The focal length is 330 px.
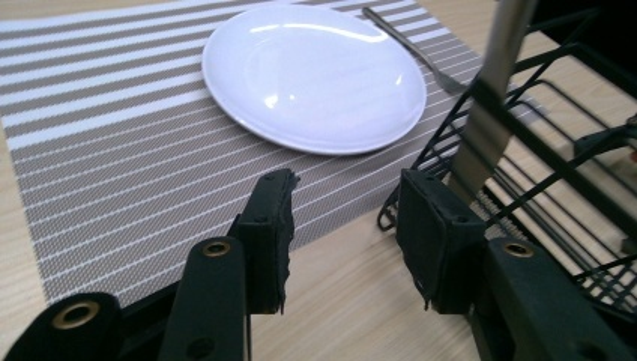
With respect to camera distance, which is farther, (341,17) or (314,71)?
(341,17)

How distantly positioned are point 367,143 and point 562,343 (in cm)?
21.1

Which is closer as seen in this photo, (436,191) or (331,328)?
(436,191)

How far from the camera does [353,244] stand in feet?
0.72

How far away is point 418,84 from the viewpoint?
305mm

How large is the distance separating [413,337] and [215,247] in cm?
16.6

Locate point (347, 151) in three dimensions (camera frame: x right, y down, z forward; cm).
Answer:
(2.1, -2.2, 24.1)

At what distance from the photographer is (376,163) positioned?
264mm

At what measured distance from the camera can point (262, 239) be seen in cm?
7.5

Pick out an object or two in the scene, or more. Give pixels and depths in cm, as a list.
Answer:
- leaning utensil (502, 50): 11.0 cm

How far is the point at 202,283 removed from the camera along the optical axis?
6.0 cm

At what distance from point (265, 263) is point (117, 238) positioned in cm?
16.3

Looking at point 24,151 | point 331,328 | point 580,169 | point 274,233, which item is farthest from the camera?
point 580,169

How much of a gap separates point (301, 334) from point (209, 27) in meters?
0.30

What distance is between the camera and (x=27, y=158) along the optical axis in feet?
0.71

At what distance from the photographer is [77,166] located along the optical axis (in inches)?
8.60

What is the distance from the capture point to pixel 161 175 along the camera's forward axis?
22.5 centimetres

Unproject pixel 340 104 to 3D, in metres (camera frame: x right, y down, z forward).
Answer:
(0.019, -0.067, 0.288)
